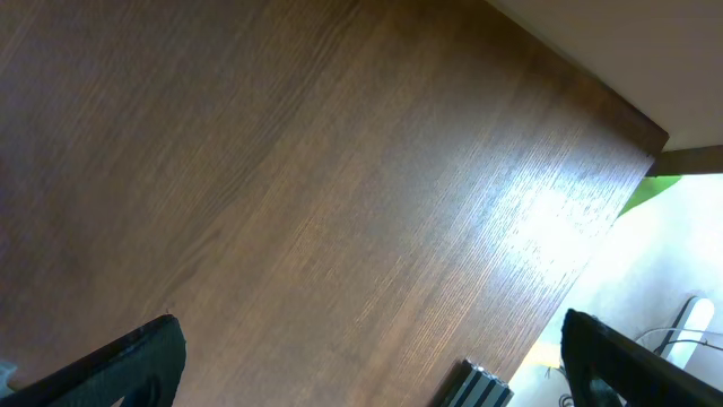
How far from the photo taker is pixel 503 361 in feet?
1.448

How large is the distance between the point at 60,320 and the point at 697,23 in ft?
2.225

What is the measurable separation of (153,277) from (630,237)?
1.378 m

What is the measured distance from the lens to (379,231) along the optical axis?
420 mm

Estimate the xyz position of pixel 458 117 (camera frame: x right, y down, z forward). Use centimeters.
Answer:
(11.5, -9.8, 42.0)

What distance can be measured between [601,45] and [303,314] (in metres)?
0.435

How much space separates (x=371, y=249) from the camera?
420 mm

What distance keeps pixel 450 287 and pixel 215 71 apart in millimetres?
359

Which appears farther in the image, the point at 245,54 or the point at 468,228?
the point at 468,228

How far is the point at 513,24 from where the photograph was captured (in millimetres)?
419

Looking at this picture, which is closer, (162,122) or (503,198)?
(162,122)

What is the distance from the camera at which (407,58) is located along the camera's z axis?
0.411 m

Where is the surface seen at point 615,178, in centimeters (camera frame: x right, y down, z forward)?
(31.0, -2.9, 43.9)

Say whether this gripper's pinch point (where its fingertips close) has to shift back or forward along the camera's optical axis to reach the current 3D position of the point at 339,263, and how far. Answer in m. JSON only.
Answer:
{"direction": "forward", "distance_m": 0.323}

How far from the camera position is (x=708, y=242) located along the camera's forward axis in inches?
48.24

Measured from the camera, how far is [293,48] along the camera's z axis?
15.77 inches

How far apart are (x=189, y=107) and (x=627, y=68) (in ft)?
1.555

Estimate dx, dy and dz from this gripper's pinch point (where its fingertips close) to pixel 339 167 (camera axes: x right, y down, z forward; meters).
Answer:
(-0.021, -0.073, 0.317)

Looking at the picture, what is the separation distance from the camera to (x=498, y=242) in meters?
0.432

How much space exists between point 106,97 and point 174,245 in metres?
0.174

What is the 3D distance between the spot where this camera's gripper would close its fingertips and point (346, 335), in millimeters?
350

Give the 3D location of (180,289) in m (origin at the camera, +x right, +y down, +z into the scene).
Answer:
(-0.198, 0.097, 0.405)

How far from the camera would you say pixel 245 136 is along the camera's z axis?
1.316 ft

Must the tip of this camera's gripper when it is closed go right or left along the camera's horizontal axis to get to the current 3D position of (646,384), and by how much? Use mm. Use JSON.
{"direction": "right", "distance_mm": 50}
